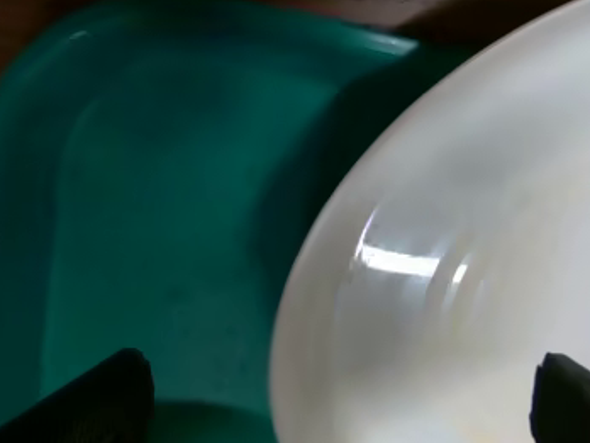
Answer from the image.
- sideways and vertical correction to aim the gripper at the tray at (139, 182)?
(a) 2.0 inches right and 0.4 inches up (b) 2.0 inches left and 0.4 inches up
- (b) 2.0 inches left and 0.4 inches up
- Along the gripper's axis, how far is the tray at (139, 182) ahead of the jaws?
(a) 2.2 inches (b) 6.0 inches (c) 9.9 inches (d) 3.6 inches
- (a) 2.2 inches
